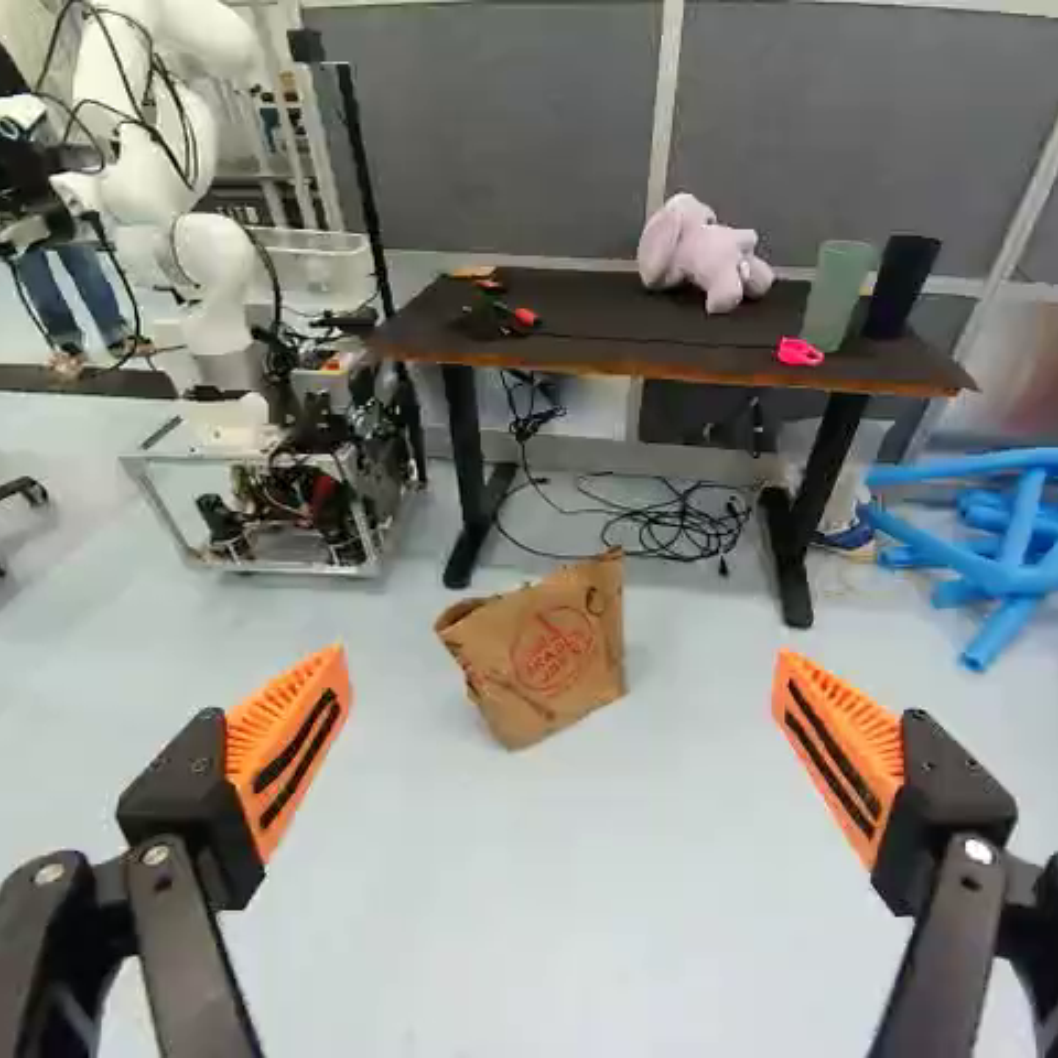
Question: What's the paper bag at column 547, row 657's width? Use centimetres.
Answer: around 33.3 centimetres

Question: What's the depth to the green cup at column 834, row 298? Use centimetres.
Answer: around 90.5 centimetres

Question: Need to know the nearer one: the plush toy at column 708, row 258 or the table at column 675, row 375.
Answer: the table

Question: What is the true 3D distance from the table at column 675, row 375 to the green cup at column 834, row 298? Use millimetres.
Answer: around 297 millimetres

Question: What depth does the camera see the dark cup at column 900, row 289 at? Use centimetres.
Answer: around 96.9 centimetres

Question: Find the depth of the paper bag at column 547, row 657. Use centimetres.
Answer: around 103.4 centimetres

